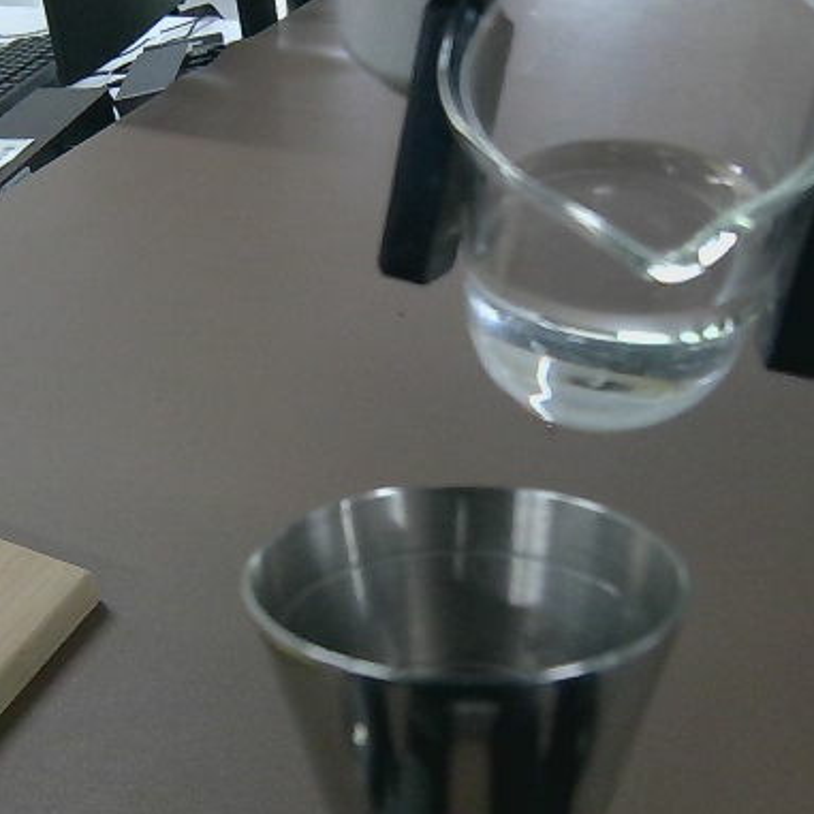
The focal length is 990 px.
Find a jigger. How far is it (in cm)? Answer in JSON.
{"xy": [471, 639], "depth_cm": 13.0}
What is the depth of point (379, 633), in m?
0.13
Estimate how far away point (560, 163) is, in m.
0.13
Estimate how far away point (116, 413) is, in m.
0.50
